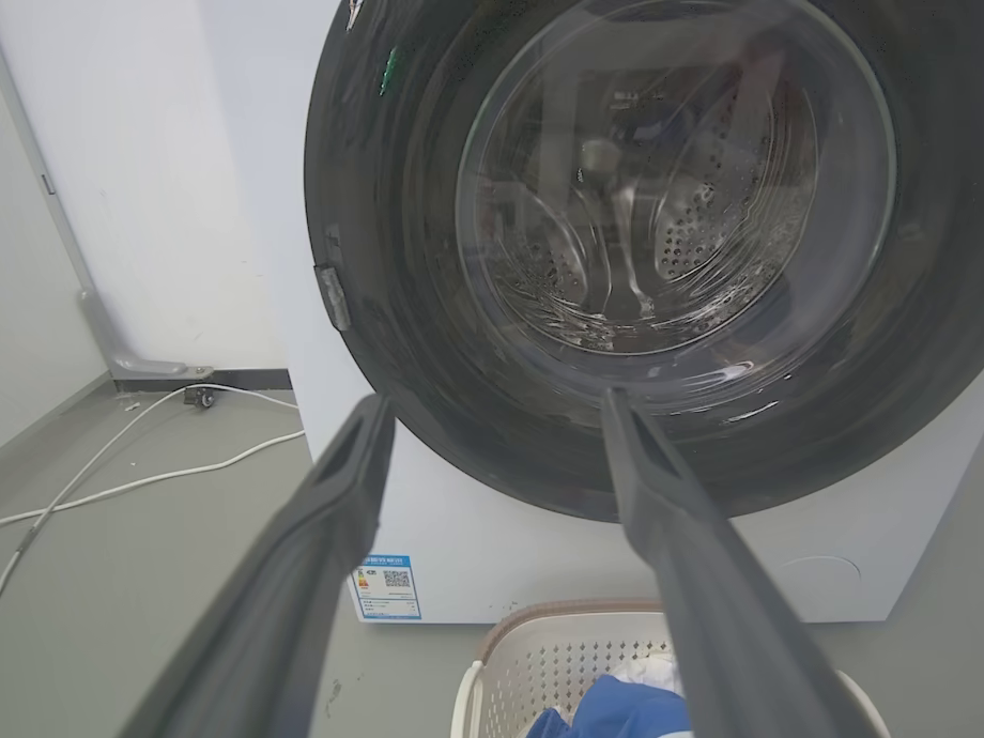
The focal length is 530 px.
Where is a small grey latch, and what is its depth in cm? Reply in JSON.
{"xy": [333, 297], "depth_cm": 36.3}
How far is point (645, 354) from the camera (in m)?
0.458
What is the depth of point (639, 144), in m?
0.379
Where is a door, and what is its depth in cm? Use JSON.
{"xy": [965, 267], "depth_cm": 33.9}
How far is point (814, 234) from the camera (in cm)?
39.8
